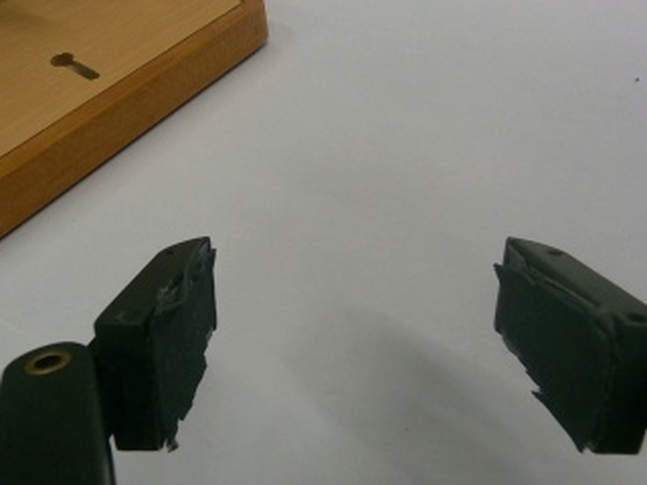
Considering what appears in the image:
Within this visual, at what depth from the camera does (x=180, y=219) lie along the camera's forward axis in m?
0.162

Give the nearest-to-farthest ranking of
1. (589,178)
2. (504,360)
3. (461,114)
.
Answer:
(504,360) → (589,178) → (461,114)

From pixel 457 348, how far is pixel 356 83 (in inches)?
5.07

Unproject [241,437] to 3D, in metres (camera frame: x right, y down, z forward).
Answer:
(-0.022, 0.053, 0.119)

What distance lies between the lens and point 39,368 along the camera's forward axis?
62 mm

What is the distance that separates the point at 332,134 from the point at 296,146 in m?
0.016

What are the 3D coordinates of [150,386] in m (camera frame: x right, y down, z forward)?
(-0.026, 0.022, 0.066)

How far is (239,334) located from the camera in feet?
0.446

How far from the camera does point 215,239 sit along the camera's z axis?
0.515ft

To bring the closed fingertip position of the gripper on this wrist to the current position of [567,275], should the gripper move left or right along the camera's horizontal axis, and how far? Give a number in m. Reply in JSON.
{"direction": "right", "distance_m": 0.035}

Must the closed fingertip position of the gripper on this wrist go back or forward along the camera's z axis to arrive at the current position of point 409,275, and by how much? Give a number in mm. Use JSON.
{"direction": "forward", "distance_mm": 33}

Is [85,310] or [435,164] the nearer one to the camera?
[85,310]

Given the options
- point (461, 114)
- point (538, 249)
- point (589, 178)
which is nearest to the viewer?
point (538, 249)

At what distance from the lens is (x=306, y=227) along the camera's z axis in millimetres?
158

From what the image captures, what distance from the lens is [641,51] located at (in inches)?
8.33

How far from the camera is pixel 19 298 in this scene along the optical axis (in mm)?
145

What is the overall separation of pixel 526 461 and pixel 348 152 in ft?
0.397

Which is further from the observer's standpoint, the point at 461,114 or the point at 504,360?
the point at 461,114

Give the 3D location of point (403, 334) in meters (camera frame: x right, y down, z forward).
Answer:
(0.024, 0.028, 0.134)

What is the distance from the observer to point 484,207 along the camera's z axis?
0.161 metres

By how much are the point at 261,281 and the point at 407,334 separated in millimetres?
50

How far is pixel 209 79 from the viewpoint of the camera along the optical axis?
0.651ft

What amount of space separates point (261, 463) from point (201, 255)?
6.1cm

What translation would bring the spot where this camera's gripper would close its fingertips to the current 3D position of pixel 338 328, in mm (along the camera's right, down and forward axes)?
(-3, 20, 23)

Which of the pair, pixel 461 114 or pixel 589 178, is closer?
pixel 589 178

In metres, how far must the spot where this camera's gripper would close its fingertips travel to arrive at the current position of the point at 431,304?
0.040

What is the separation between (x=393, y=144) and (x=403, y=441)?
0.113 m
